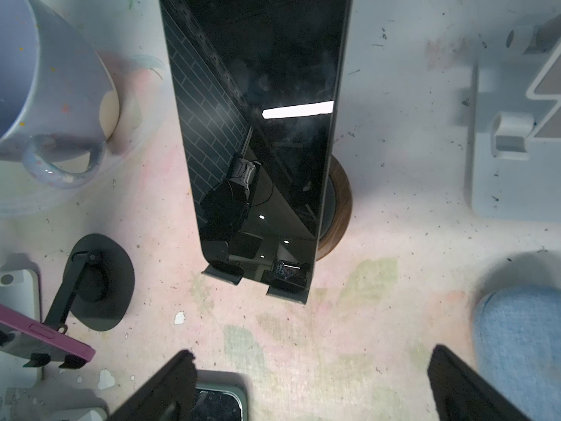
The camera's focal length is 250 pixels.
How far from the camera would you say the spot at 262,140 is?
11.4 cm
How far is it from the black phone located at 266,136 over to the spot at 145,250?
19.2 cm
Compute the depth of the black phone located at 266,136 in camera coordinates.
11.2 cm
Looking at this photo, what's the depth of the spot at 541,120?
11.5 cm
quick check: the spot at 472,241 or the spot at 145,250 closer to cam?
The spot at 472,241
What distance is the spot at 81,288 from the camera at?
26.0 cm
How far is the spot at 58,132 from where the picture was taken?
20.6 cm
